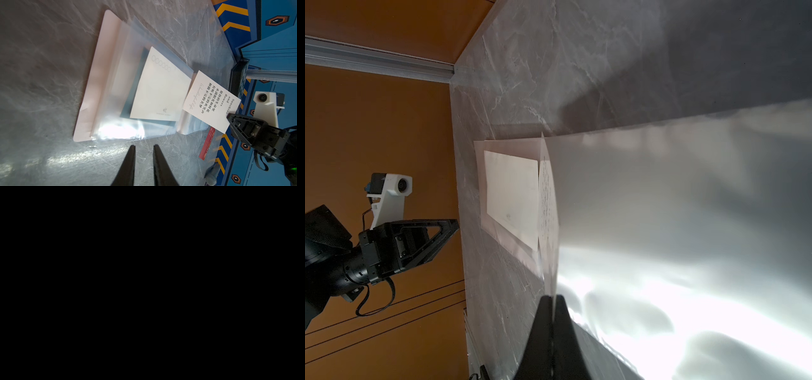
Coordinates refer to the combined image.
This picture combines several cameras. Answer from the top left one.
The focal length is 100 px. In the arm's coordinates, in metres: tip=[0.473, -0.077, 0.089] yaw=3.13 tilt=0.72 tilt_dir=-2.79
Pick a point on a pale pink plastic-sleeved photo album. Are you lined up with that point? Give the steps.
Pale pink plastic-sleeved photo album: pixel (96, 84)
Spot straight below the gripper: (114, 120)
Gap right in the picture ≈ -0.019 m
Gap up in the picture ≈ 0.050 m
Picture right, in the arm's axes = (cos(yaw), sin(yaw)) = (cos(3.13), sin(3.13)) = (-1.000, 0.012)
Picture up, in the arm's axes = (-sin(yaw), cos(yaw)) = (-0.012, -1.000)
Move = gap right × picture right + gap up × picture up = -0.019 × (-1.000, 0.012) + 0.050 × (-0.012, -1.000) = (0.018, -0.050) m
New position = tip + move = (0.473, -0.077) + (0.018, -0.050) = (0.491, -0.127) m
Distance to move = √(0.018² + (-0.050)²) = 0.053 m
Lined up (within 0.02 m)? 0.053 ≥ 0.02, so no
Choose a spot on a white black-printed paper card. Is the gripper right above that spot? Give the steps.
White black-printed paper card: pixel (210, 103)
Spot straight below the gripper: (114, 120)
Gap right in the picture ≈ 0.226 m
Gap up in the picture ≈ -0.016 m (measured parallel to the ground, though from here the point appears above the landing spot)
Picture right, in the arm's axes = (cos(yaw), sin(yaw)) = (cos(3.13), sin(3.13)) = (-1.000, 0.012)
Picture up, in the arm's axes = (-sin(yaw), cos(yaw)) = (-0.012, -1.000)
Move = gap right × picture right + gap up × picture up = 0.226 × (-1.000, 0.012) + (-0.016) × (-0.012, -1.000) = (-0.226, 0.019) m
New position = tip + move = (0.473, -0.077) + (-0.226, 0.019) = (0.247, -0.058) m
Distance to move = √((-0.226)² + 0.019²) = 0.227 m
Lined up (within 0.02 m)? 0.227 ≥ 0.02, so no
